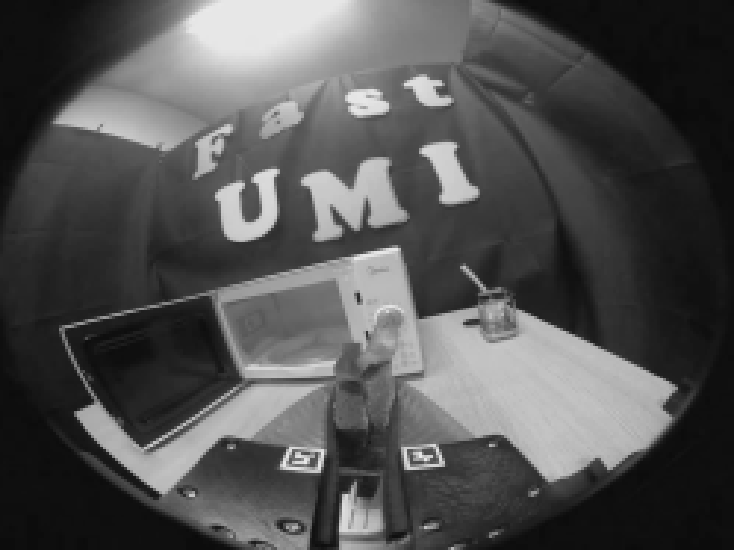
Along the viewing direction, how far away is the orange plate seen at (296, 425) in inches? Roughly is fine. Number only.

3

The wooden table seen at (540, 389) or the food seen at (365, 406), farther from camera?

wooden table

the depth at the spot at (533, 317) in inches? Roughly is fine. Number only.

20

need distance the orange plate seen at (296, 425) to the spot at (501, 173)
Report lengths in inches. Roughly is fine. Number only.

36

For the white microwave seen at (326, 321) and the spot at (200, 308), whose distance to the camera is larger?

white microwave seen at (326, 321)

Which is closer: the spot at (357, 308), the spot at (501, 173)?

spot at (357, 308)

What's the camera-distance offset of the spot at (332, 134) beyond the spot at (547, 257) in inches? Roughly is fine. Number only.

6

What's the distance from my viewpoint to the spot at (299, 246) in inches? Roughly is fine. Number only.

34

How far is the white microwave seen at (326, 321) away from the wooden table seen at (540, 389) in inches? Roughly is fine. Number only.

21

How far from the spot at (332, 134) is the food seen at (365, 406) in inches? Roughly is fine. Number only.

40

